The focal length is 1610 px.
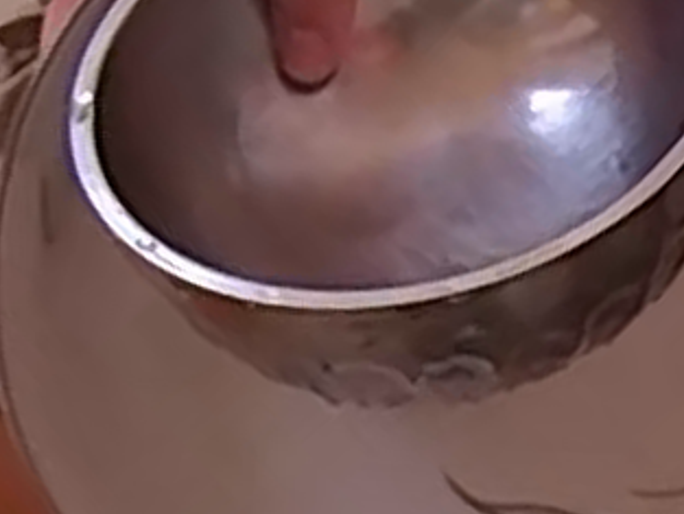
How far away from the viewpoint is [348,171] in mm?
356

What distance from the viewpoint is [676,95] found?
33.1cm

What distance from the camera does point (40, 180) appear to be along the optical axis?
368 mm

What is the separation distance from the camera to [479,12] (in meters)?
0.355

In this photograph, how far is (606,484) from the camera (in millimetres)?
400

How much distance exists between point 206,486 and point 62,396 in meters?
0.040

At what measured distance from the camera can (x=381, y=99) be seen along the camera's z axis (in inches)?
14.16

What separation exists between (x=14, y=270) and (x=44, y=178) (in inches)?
0.88

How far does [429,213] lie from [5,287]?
0.095m

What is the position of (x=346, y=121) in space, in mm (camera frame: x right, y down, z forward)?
(1, -30, 359)

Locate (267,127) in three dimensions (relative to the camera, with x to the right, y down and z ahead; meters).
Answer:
(-0.016, -0.028, 0.356)

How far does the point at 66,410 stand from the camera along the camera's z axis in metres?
0.364

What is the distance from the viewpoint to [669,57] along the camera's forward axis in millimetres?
330

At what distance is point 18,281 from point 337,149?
0.250ft

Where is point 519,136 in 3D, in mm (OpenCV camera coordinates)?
(39, -27, 355)

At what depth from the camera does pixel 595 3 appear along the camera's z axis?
1.085ft

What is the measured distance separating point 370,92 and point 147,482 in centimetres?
10.1

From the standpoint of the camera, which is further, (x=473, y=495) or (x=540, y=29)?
(x=473, y=495)

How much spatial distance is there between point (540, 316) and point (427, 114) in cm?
7.7

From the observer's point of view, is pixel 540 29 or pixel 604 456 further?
pixel 604 456
